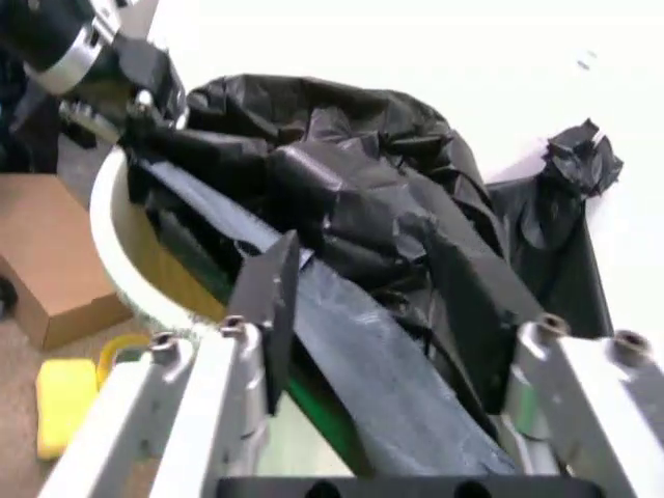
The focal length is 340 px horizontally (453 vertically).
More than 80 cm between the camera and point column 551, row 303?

nope

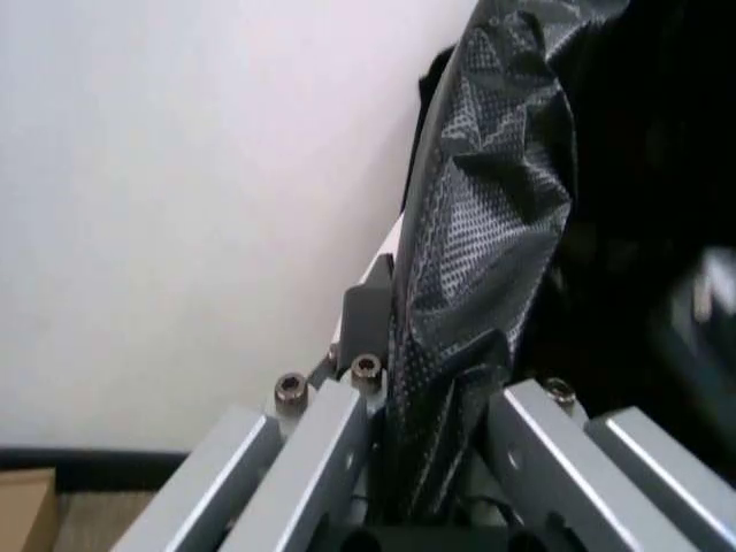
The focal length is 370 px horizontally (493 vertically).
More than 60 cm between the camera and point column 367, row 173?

nope

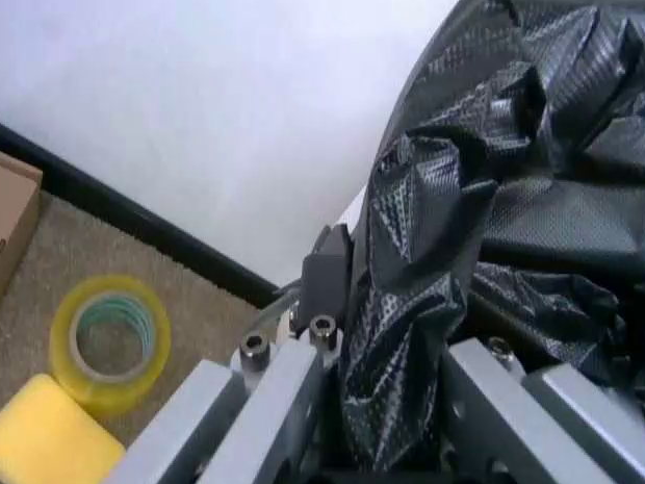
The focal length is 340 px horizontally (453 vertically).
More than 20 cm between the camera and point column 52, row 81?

yep

